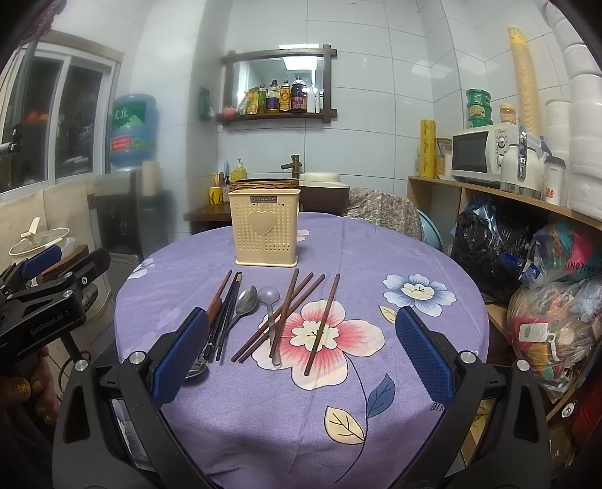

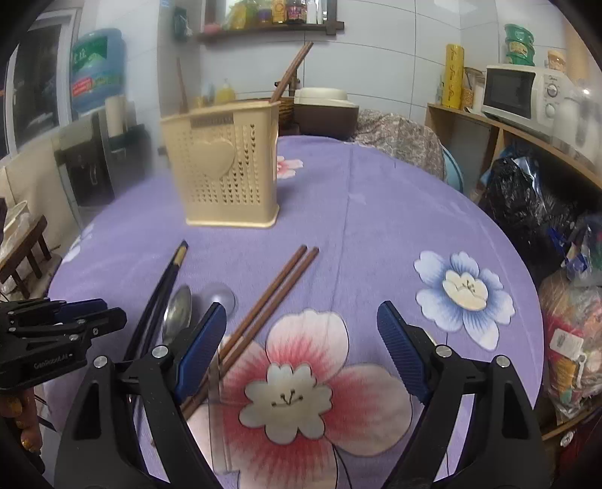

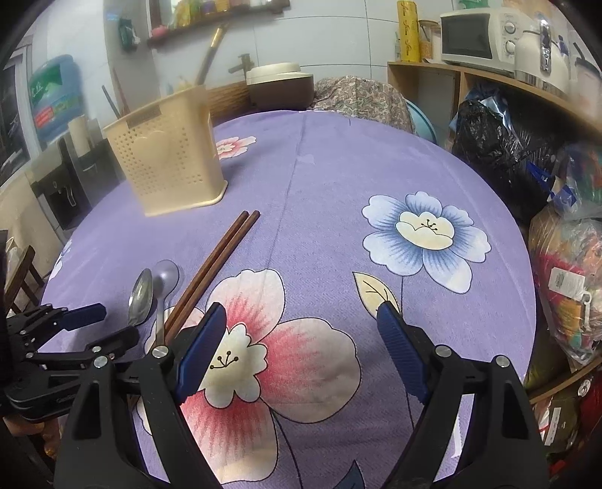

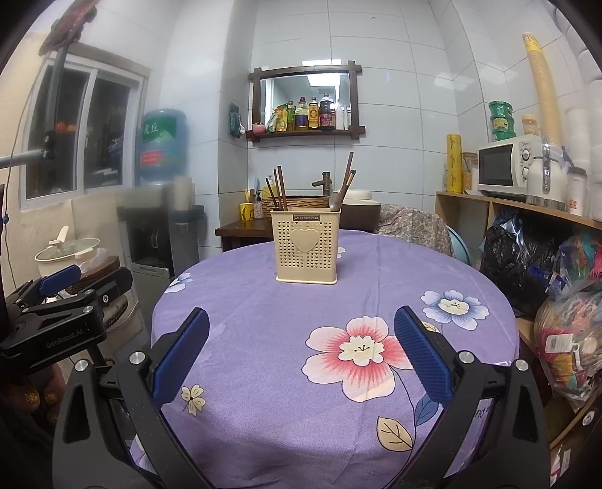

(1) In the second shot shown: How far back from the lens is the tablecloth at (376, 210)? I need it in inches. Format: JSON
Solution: {"estimate_in": 13.2}
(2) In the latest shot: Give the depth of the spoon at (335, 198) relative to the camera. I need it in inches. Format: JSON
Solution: {"estimate_in": 19.1}
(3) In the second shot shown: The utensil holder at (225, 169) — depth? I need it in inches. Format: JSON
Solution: {"estimate_in": 9.8}
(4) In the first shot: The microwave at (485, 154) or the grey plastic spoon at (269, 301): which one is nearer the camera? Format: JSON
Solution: {"estimate": "grey plastic spoon"}
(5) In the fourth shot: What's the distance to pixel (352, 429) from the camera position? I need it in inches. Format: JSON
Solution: {"estimate_in": 6.2}
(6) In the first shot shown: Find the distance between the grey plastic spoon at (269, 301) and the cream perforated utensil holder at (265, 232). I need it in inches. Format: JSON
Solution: {"estimate_in": 6.2}
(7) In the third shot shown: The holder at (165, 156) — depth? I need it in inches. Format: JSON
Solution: {"estimate_in": 9.1}
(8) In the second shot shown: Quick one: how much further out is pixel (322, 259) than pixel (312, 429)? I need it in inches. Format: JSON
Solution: {"estimate_in": 5.3}
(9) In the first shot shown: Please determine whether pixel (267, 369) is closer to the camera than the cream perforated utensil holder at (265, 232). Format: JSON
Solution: {"estimate": true}
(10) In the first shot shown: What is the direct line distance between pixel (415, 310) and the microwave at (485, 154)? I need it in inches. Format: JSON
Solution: {"estimate_in": 32.7}
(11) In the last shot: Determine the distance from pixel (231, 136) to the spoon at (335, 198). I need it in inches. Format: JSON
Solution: {"estimate_in": 40.9}
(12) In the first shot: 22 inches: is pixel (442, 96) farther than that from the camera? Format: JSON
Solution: {"estimate": true}
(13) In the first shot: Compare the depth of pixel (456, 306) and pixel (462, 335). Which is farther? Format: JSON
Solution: {"estimate": "pixel (456, 306)"}
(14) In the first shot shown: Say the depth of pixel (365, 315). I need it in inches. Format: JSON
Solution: {"estimate_in": 12.6}
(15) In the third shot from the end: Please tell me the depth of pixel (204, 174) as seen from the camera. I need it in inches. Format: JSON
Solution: {"estimate_in": 10.0}
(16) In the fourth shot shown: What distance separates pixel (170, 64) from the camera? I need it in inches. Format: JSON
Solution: {"estimate_in": 39.6}
